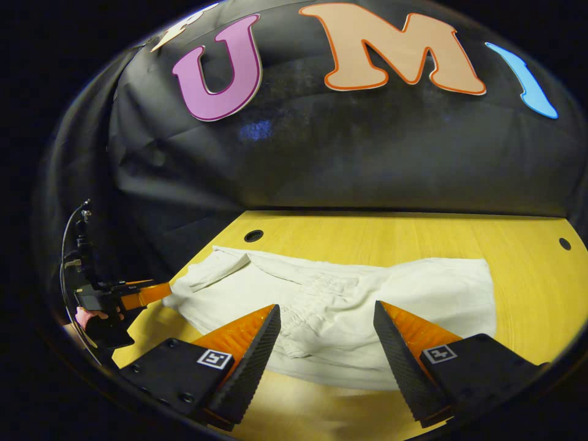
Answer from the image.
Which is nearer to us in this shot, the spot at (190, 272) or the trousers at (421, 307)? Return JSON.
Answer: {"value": "trousers at (421, 307)"}
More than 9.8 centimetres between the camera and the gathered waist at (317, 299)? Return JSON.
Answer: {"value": true}
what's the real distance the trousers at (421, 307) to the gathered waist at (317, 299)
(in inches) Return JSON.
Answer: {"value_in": 5.1}
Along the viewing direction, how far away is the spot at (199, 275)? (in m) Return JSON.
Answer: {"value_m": 0.427}
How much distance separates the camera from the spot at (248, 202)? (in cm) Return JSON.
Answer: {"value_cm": 60.0}
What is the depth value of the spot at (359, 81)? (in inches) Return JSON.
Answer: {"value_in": 10.4}
